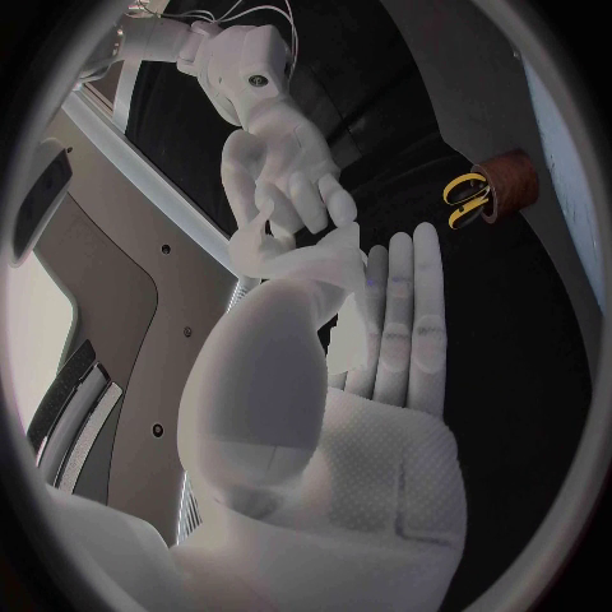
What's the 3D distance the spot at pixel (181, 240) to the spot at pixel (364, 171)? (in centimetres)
I get 140.4cm.

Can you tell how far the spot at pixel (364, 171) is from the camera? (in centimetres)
94.7cm, roughly.

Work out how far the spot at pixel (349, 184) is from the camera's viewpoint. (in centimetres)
Looks like 103.2cm.

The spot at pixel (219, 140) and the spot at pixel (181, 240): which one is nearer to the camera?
The spot at pixel (219, 140), I think.

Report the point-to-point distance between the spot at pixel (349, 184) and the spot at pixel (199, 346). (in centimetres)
The distance is about 143.2cm.

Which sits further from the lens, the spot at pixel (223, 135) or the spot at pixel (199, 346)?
I'd go with the spot at pixel (199, 346).

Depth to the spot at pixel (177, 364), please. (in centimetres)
Somewhere near 101.3cm.

